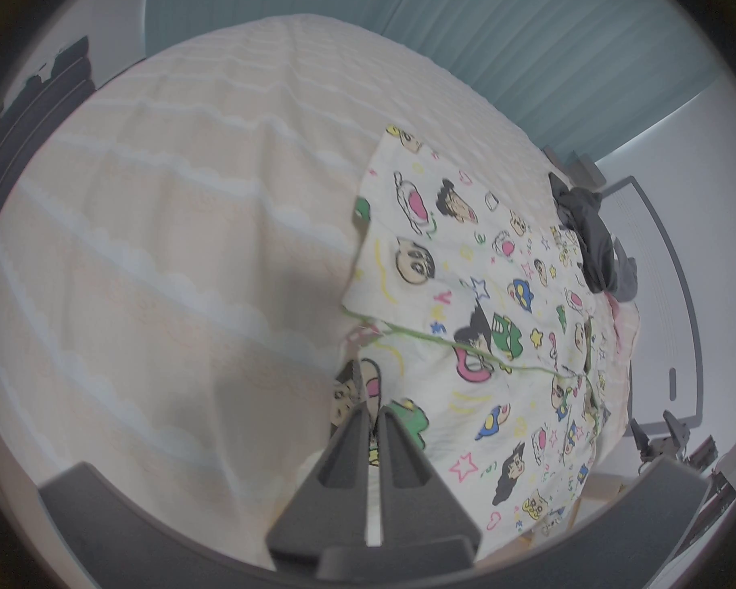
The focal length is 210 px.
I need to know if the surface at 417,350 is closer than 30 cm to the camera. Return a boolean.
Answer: true
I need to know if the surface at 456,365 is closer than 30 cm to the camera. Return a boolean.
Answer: true
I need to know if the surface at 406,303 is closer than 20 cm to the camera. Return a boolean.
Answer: true
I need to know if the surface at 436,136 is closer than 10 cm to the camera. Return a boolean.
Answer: false
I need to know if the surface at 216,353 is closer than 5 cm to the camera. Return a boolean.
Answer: false
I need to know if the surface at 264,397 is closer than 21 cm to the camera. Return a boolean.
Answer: true
